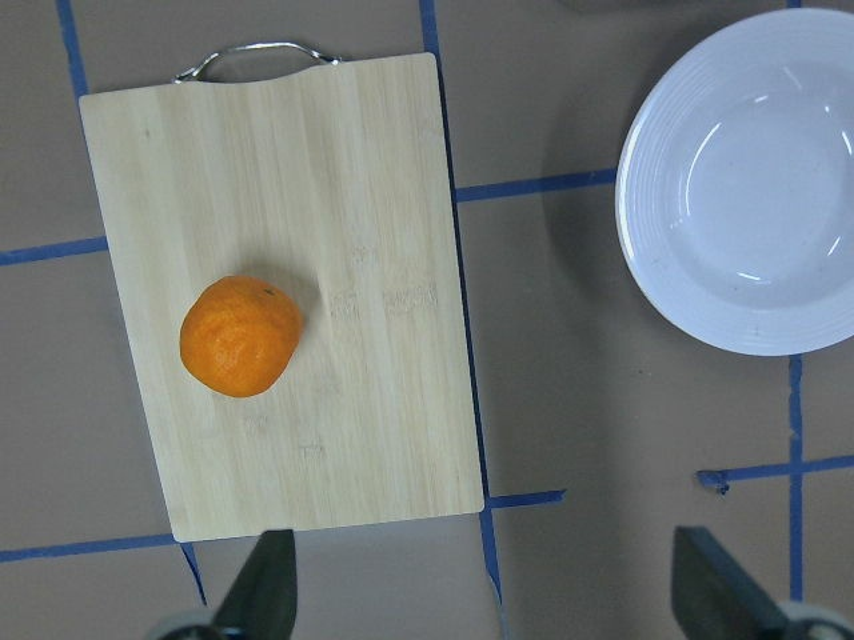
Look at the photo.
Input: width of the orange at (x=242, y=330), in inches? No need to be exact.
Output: 3
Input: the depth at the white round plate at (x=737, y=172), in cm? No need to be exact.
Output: 40
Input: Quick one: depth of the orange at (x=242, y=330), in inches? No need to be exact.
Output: 14
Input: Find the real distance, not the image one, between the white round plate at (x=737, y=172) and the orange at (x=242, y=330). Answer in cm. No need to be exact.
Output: 33
